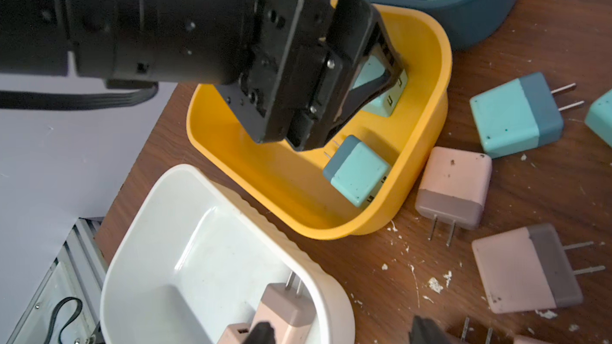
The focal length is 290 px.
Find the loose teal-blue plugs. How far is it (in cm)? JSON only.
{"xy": [515, 113], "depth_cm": 19.3}
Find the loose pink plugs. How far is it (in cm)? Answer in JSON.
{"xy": [527, 266], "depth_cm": 16.5}
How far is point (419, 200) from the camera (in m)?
0.206
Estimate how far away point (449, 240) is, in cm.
21.0
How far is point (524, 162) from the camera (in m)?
0.206
